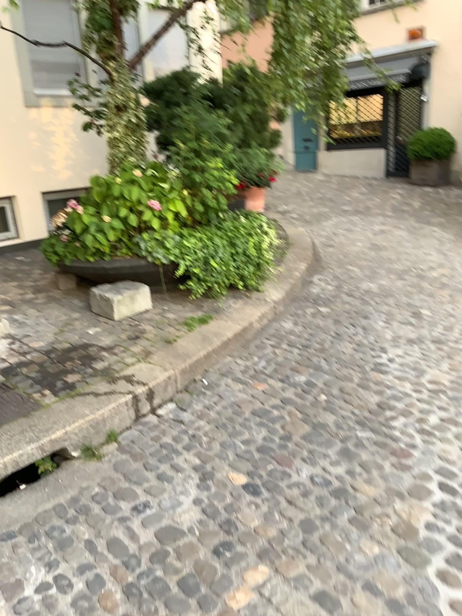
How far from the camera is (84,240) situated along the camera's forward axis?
165 inches

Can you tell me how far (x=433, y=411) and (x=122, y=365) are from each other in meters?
1.92

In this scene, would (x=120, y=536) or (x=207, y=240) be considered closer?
(x=120, y=536)

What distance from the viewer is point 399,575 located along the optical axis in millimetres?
1808

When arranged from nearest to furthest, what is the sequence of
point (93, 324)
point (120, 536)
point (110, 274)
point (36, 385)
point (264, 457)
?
point (120, 536) < point (264, 457) < point (36, 385) < point (93, 324) < point (110, 274)

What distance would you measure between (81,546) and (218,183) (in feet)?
9.90

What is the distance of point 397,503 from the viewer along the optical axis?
2.16 metres

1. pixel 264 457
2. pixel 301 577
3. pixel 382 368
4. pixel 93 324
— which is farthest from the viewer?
pixel 93 324

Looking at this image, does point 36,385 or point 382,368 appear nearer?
point 36,385

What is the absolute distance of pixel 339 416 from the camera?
9.32 ft

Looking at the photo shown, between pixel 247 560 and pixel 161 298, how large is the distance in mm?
2872

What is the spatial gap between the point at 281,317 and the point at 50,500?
2477 mm

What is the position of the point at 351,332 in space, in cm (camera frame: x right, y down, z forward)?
(92, 20, 398)

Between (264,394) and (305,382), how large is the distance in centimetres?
29

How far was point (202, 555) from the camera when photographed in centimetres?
194

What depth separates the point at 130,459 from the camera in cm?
263

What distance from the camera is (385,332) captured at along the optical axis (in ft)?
12.9

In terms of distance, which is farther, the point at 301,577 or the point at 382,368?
the point at 382,368

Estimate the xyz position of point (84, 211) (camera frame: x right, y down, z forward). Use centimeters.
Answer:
(-123, -79, 428)

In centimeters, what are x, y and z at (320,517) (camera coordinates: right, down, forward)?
(36, 86, 210)

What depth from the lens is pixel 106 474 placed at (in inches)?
99.1

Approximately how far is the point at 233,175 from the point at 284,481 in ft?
9.57

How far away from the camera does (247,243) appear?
15.0 ft
